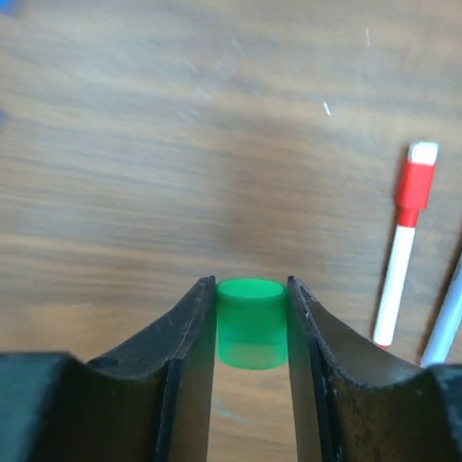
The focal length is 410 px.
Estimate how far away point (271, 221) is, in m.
0.21
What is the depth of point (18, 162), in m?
0.21
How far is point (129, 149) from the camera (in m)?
0.21
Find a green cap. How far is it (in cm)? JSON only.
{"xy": [251, 304], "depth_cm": 13.5}
